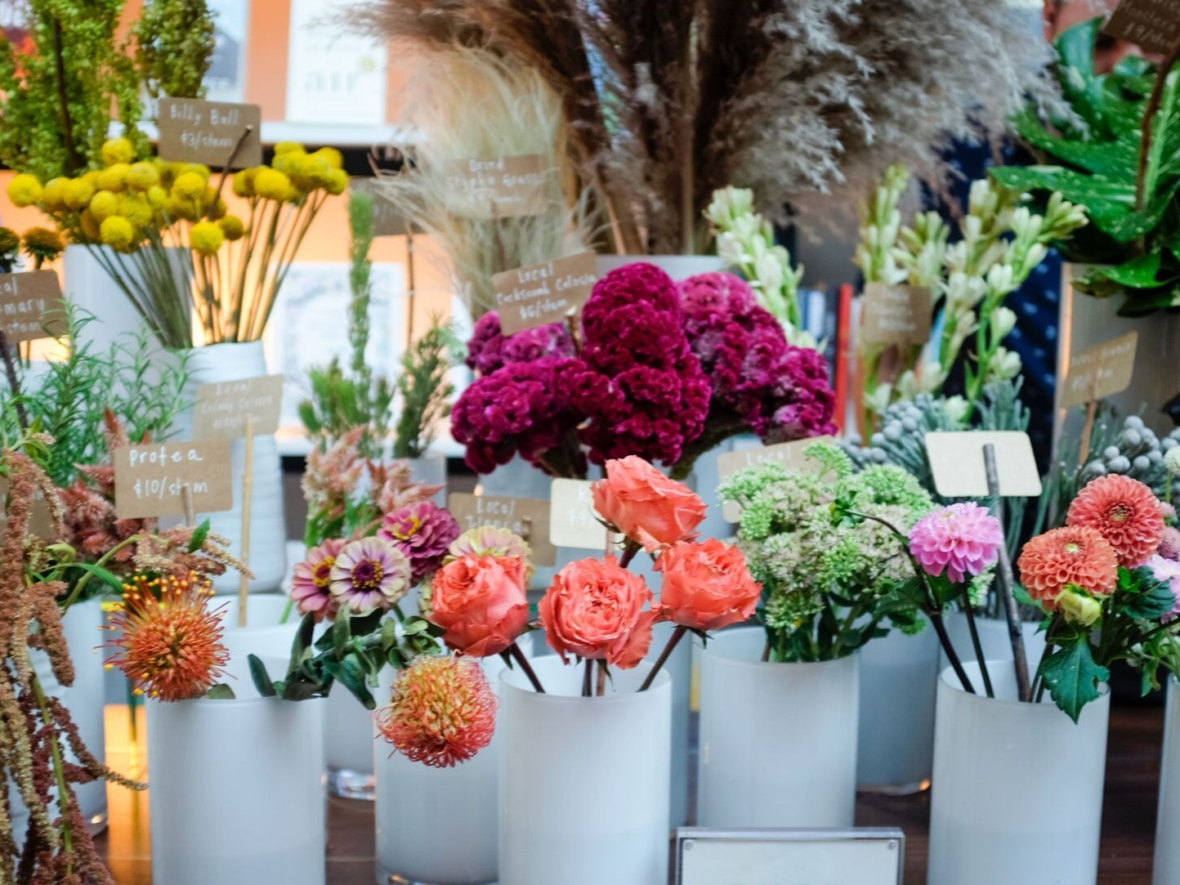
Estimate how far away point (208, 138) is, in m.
1.157
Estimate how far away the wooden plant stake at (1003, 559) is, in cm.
82.6
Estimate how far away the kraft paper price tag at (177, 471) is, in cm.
82.8
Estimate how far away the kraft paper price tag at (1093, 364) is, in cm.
108.5
